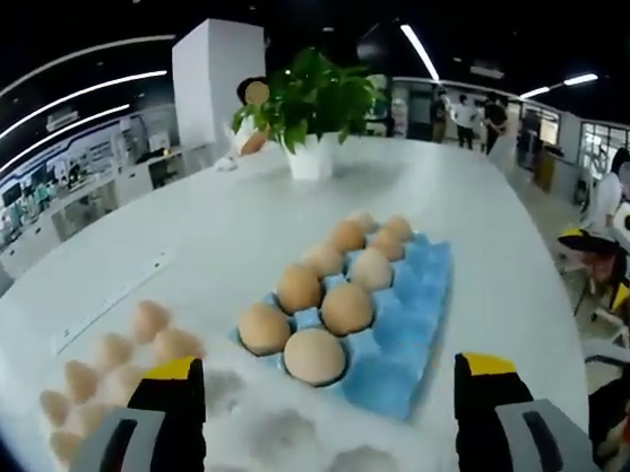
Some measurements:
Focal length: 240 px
The estimated depth of the blue egg tray located at (x=407, y=333) from the camera is 169 millimeters.
The distance from the camera to the point at (x=242, y=55) exceeds that to the potted plant located at (x=311, y=113) by 2069 millimeters.
The vector from the point at (x=357, y=188) to the blue egg tray located at (x=407, y=333) has a length of 446 millimeters.
